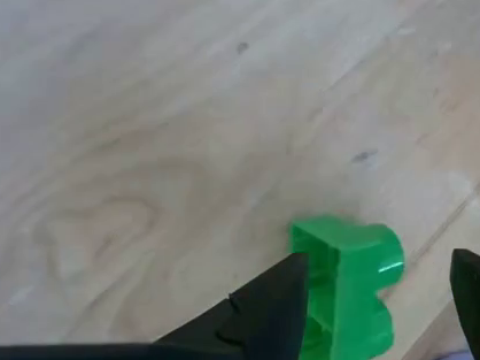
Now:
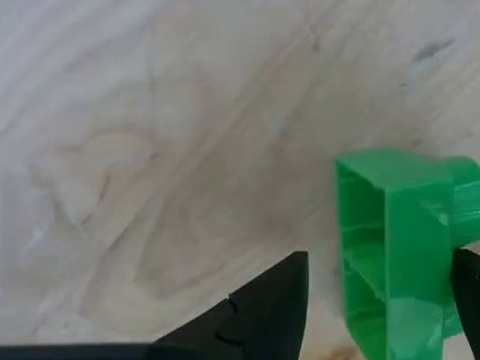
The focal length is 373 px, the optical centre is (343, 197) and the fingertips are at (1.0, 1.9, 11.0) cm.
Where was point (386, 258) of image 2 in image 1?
[335, 297]
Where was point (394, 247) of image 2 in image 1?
[343, 291]
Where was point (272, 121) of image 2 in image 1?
[251, 198]
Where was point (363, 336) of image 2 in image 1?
out of view
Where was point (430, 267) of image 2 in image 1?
[363, 305]
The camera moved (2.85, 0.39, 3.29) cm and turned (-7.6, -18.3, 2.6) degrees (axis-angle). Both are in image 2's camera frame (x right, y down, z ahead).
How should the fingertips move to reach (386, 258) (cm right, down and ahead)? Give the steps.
Match in image 1: (335, 297)
Lens distortion: small
Corrected for the turn = (335, 297) rotated by (7.6, 18.3, -2.6) degrees = (460, 246)
Parallax in x = 460 − 386 = 74 px
Pixels from centre = 460 − 343 = 117 px
Depth = (focal length × move right − pixels from centre × move ahead) ÷ parallax = (373 × 2.85 − 117 × 3.29) ÷ 74 = (1063.05 − 384.93) ÷ 74 = 678.12 ÷ 74 = 9.2 cm
Right of the camera = (x − centre x) × depth ÷ focal length = (386 − 343) × 9.2 ÷ 373 = 1.1 cm
Down from the camera = (y − centre y) × depth ÷ focal length = (258 − 197) × 9.2 ÷ 373 = 1.5 cm
From the fingertips = (right, down, depth) − fingertips = (1.1, 1.5, 9.2) − (1.0, 1.9, 11.0) = (0.1, -0.4, -1.8) cm
Would closing now pinch that exact spot? yes
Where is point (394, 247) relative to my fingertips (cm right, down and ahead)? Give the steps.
Match in image 1: (343, 291)
Lens distortion: small
Corrected for the turn = (343, 291) rotated by (7.6, 18.3, -2.6) degrees = (468, 240)
Parallax in x = 468 − 394 = 74 px
Pixels from centre = 468 − 343 = 125 px
Depth = (focal length × move right − pixels from centre × move ahead) ÷ parallax = (373 × 2.85 − 125 × 3.29) ÷ 74 = (1063.05 − 411.25) ÷ 74 = 651.8 ÷ 74 = 8.8 cm
Right of the camera = (x − centre x) × depth ÷ focal length = (394 − 343) × 8.8 ÷ 373 = 1.2 cm
Down from the camera = (y − centre y) × depth ÷ focal length = (247 − 197) × 8.8 ÷ 373 = 1.2 cm
From the fingertips = (right, down, depth) − fingertips = (1.2, 1.2, 8.8) − (1.0, 1.9, 11.0) = (0.2, -0.7, -2.2) cm
Would closing now pinch that exact spot? maybe
